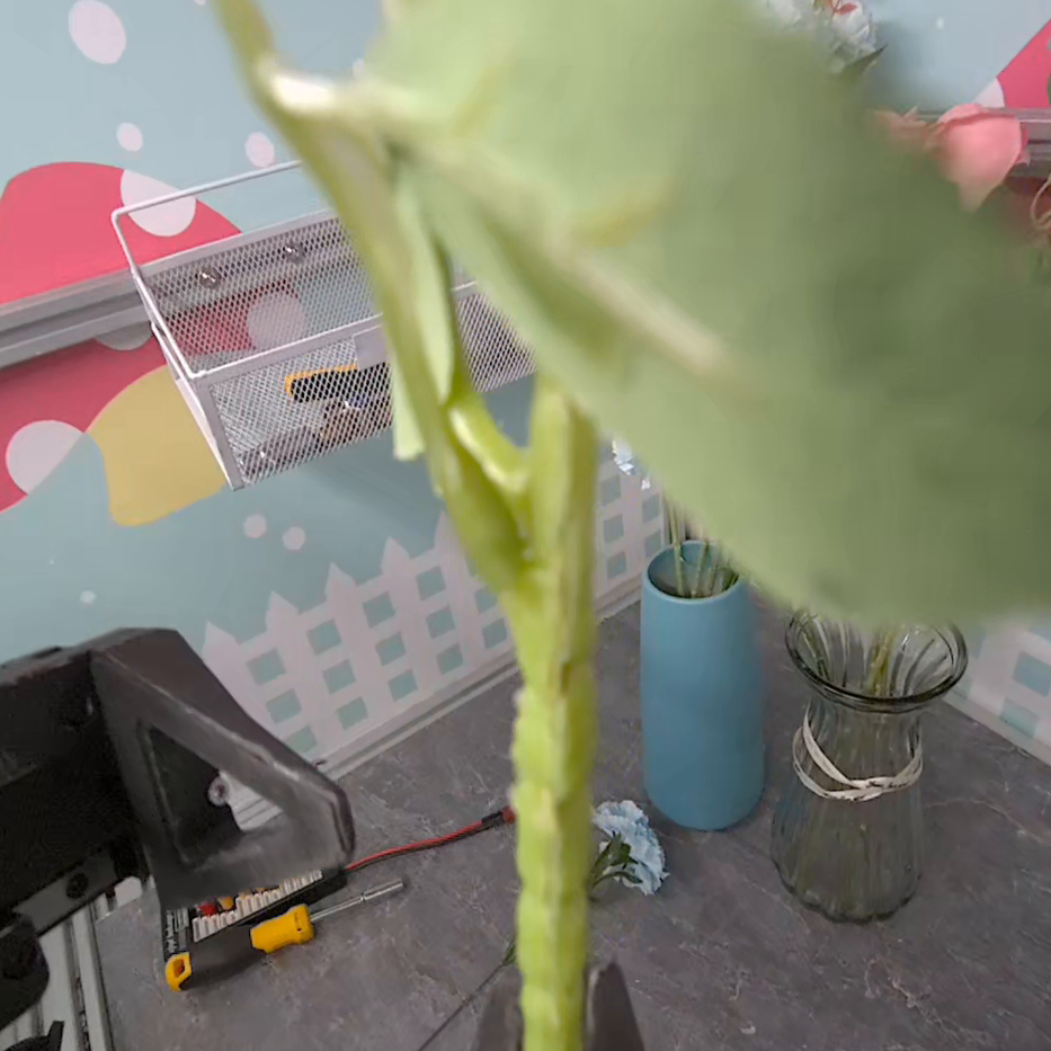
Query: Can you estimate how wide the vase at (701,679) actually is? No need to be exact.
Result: 9 cm.
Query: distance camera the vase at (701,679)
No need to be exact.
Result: 53 cm.
